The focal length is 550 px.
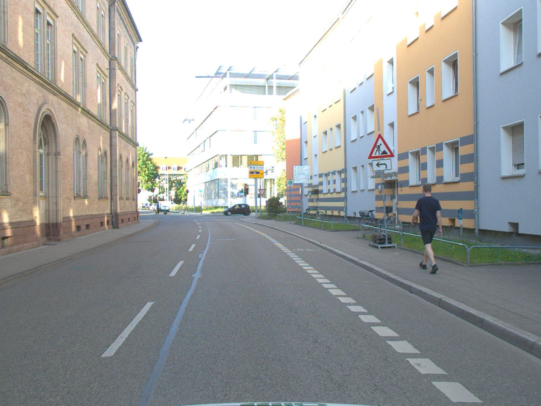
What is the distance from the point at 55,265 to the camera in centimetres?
1448

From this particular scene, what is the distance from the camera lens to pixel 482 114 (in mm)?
16649

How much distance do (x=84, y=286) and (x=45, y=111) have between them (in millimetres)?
11909

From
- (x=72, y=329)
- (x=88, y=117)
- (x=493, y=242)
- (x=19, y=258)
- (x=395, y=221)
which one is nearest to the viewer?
(x=72, y=329)

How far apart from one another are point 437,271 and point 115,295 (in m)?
6.30

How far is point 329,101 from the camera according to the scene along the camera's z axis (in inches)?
1453

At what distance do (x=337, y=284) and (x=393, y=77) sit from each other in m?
17.3

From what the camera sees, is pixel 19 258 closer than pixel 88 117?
Yes

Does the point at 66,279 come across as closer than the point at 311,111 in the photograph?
Yes

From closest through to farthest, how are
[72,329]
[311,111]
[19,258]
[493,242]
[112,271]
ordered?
1. [72,329]
2. [112,271]
3. [493,242]
4. [19,258]
5. [311,111]

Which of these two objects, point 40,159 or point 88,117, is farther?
point 88,117

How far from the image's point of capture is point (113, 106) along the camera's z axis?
1327 inches

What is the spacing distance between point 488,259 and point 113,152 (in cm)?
2624

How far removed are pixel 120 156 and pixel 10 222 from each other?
19.4 m

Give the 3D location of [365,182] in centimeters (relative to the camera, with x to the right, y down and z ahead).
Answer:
(508, -103, 2942)

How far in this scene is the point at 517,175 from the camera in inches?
577

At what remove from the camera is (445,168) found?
19439mm

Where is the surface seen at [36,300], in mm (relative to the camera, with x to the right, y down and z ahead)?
(-3895, 1549, 8997)

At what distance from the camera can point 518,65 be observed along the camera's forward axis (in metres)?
14.5

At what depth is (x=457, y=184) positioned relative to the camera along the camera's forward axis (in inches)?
726

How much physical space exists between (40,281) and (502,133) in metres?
12.5

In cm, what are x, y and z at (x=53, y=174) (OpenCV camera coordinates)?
(-877, -111, 2185)

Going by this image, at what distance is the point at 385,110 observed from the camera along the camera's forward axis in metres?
26.0
